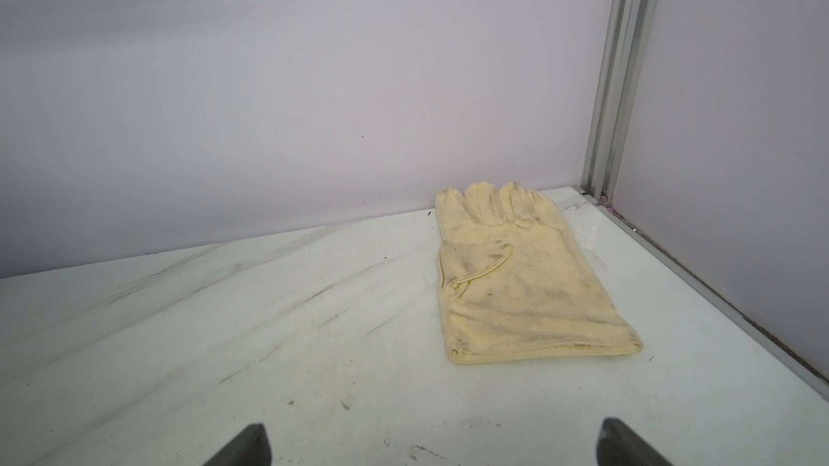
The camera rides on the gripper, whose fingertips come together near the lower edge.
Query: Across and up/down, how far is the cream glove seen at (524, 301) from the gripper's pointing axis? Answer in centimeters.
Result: right: 7.4 centimeters, down: 7.2 centimeters
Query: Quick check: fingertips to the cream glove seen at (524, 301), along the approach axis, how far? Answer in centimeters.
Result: around 16.4 centimeters
